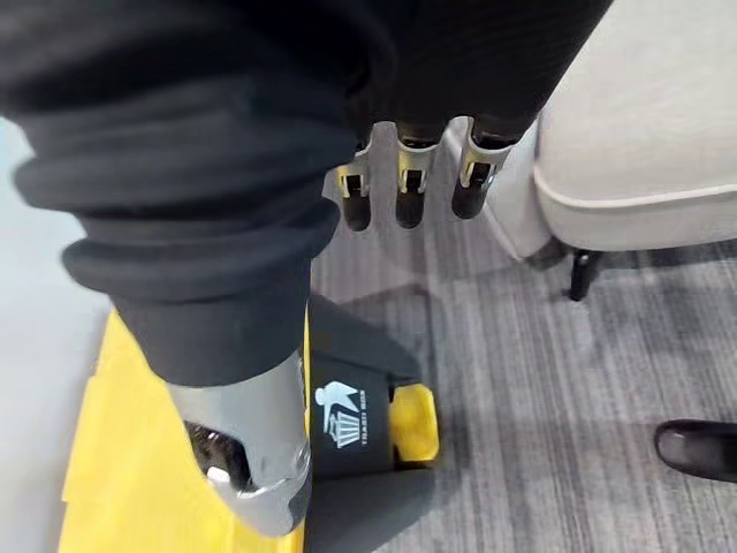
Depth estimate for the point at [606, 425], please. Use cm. About 49.8 centimetres
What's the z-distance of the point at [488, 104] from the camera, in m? About 0.074 metres
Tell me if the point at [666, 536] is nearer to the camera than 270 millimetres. No
